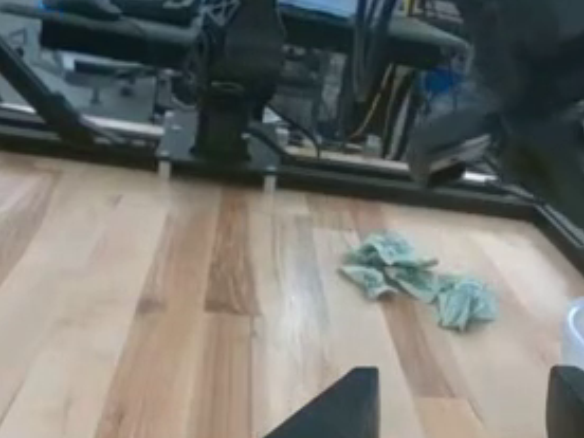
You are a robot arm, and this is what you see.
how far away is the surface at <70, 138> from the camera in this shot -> ~72.4 cm
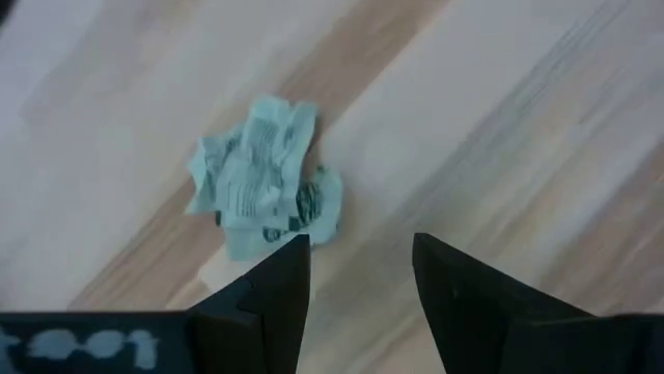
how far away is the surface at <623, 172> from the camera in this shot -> ~12.8 cm
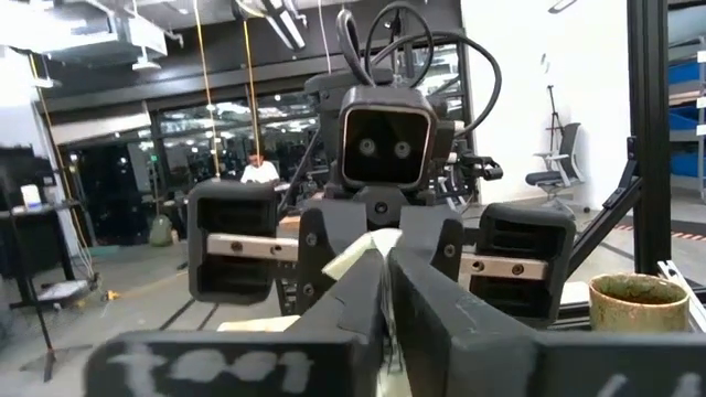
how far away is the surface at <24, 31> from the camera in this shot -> ~381.2 cm
